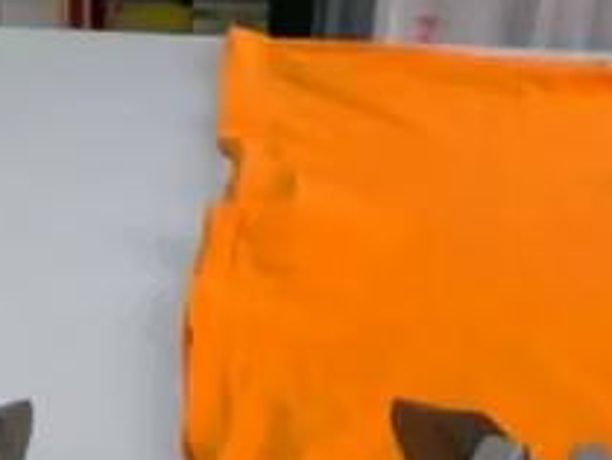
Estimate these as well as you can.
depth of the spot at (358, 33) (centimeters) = 169.4
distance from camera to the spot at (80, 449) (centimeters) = 26.7
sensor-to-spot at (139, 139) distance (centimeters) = 48.1
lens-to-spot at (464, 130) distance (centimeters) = 52.2
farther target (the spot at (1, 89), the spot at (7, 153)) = spot at (1, 89)
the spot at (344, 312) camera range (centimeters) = 34.6
